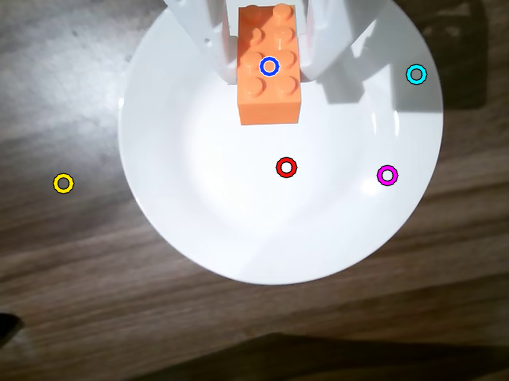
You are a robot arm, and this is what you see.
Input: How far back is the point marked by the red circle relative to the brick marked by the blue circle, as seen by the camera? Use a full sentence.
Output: From the viewpoint, the point marked by the red circle is farther than the brick marked by the blue circle by approximately 8.6 centimeters.
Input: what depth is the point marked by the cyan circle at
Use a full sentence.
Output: The point marked by the cyan circle is at a depth of 13.4 centimeters.
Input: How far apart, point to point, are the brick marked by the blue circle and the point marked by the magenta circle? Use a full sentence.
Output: The Euclidean distance from the brick marked by the blue circle to the point marked by the magenta circle measures 10.5 centimeters.
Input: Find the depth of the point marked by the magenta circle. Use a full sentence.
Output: Measured from the camera, the point marked by the magenta circle is 15.5 centimeters away.
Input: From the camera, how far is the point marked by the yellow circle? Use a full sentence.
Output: The point marked by the yellow circle is at a depth of 16.4 centimeters.
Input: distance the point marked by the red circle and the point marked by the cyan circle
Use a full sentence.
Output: Measured in 3D, the distance from the point marked by the red circle to the point marked by the cyan circle is 8.2 centimeters.
